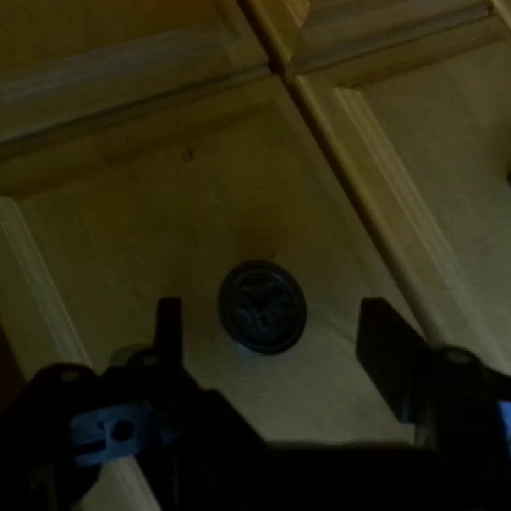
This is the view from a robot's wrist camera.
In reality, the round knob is 29 millimetres wide.
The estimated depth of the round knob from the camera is 164 millimetres.
